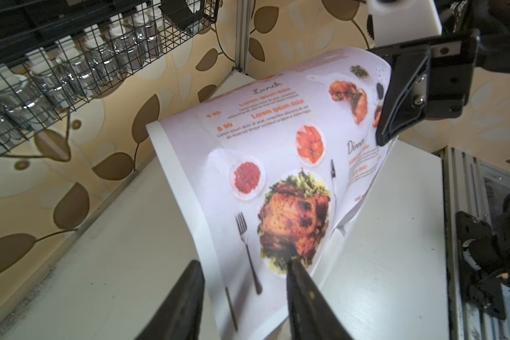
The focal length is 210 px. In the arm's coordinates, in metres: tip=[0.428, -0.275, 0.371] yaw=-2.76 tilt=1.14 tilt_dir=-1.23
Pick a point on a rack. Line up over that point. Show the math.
Rack: at (53, 33)
Where the gripper would land: (246, 272)
Error right in the picture ≈ -0.146 m
Error up in the picture ≈ 0.144 m
Picture right, in the arm's axes = (cos(yaw), sin(yaw)) = (cos(-2.76), sin(-2.76)) = (-0.928, -0.372)
Picture up, in the arm's axes = (-sin(yaw), cos(yaw)) = (0.372, -0.928)
Move = error right × picture right + error up × picture up = -0.146 × (-0.928, -0.372) + 0.144 × (0.372, -0.928) = (0.189, -0.079) m
Target = tip + move = (0.428, -0.275) + (0.189, -0.079) = (0.617, -0.354) m
Distance to move = √(0.189² + (-0.079)²) = 0.205 m
Lined up already (within 0.02 m)? 0.205 ≥ 0.02, so no
